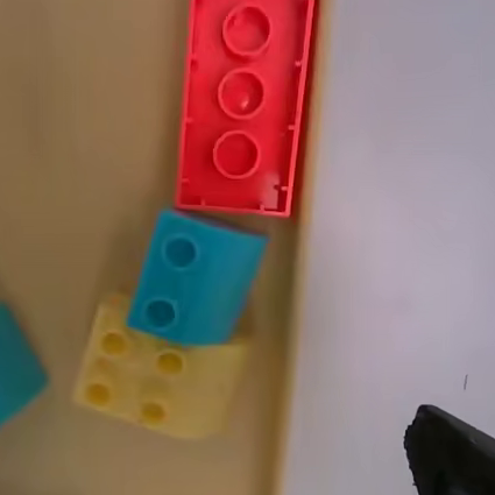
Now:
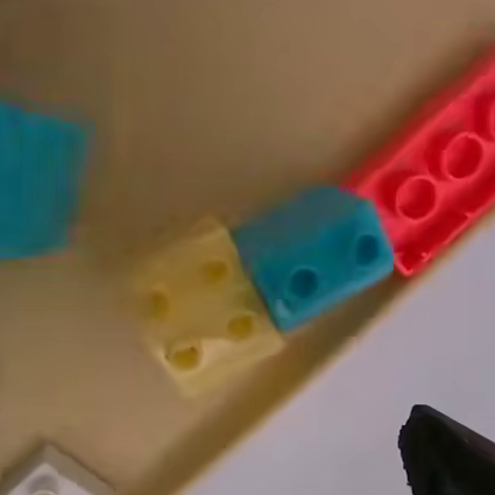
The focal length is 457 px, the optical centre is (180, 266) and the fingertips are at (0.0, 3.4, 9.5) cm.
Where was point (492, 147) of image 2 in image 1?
[261, 62]
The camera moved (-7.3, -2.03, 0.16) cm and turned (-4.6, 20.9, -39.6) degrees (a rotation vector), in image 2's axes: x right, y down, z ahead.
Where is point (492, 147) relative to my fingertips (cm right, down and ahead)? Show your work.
In image 1: (261, 62)
Lens distortion: small
Without the rotation = (261, 62) rotated by (4.6, -20.9, 39.6) degrees = (228, 74)
Parallax in x = 228 − 492 = -264 px
Pixels from centre = 228 − 180 = 48 px
Depth = (focal length × move right − pixels from centre × move ahead) / parallax = (457 × (-7.3) − 48 × 0.16) / (-264) = (-3336.1 − 7.68) / (-264) = -3343.78 / (-264) = 12.7 cm
Right of the camera ≈ 8.8 cm
Down from the camera ≈ -3.4 cm
From the fingertips = (right, down, depth) − fingertips = (8.8, -3.4, 12.7) − (0.0, 3.4, 9.5) = (8.8, -6.8, 3.2) cm
Would the fingertips close on that exact spot? no
